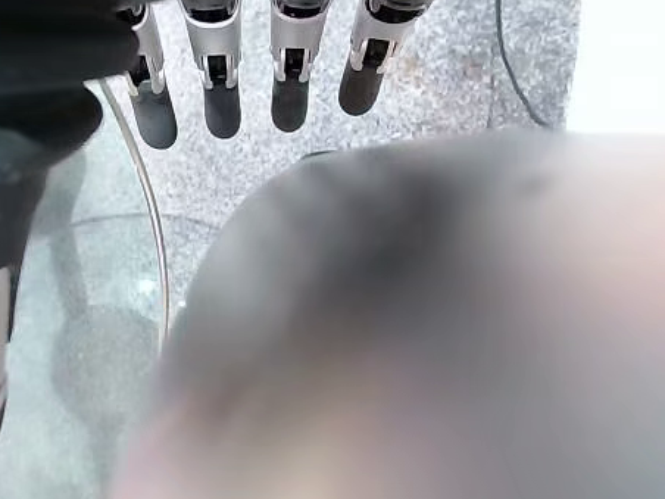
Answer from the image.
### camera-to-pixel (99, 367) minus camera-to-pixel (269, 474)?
55.9 cm

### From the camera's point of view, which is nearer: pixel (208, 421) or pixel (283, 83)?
pixel (208, 421)

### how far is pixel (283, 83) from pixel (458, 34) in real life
60.8 cm

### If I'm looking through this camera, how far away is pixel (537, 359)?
13.2 cm

